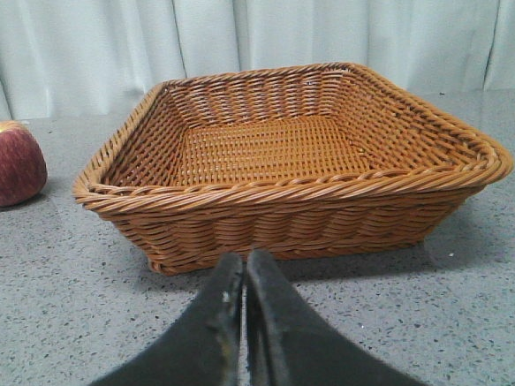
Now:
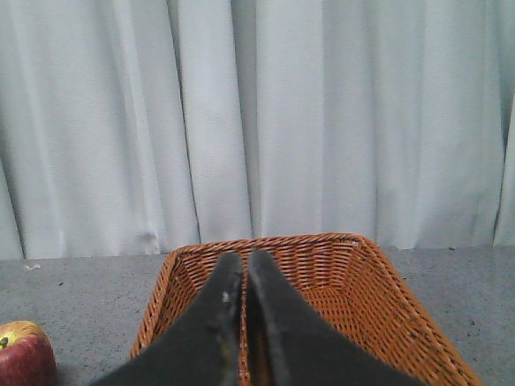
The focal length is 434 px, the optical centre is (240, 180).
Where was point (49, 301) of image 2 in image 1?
[38, 143]
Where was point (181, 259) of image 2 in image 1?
[168, 90]
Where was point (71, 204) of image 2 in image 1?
[55, 58]
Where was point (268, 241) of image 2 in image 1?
[256, 72]
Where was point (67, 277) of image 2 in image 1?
[56, 128]
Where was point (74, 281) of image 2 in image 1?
[63, 130]
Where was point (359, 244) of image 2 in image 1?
[349, 69]
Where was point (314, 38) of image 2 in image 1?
out of view
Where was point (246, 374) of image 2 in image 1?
on the gripper
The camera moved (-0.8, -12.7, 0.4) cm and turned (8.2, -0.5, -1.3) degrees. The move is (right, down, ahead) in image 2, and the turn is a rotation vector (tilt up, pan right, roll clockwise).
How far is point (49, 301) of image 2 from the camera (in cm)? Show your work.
Same point in image 1: (38, 143)
Lens distortion: small
Corrected for the turn = (38, 143) rotated by (-8.2, 0.5, 1.3) degrees = (43, 201)
Shift in y = 201 - 301 = -100 px
Pixels from centre = 201 - 180 = 21 px
Depth = (focal length * move down - pixels from centre * move ahead) / shift = (434 * (-12.7) - 21 * 0.4) / (-100) = (-5511.8 - 8.4) / (-100) = -5520.2 / (-100) = 55.2 cm
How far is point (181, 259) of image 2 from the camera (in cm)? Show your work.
Same point in image 1: (168, 90)
Lens distortion: small
Corrected for the turn = (168, 90) rotated by (-8.2, 0.5, 1.3) degrees = (175, 152)
Shift in y = 152 - 259 = -107 px
Pixels from centre = 152 - 180 = -28 px
Depth = (focal length * move down - pixels from centre * move ahead) / shift = (434 * (-12.7) - (-28) * 0.4) / (-107) = (-5511.8 - (-11.2)) / (-107) = -5500.6 / (-107) = 51.4 cm
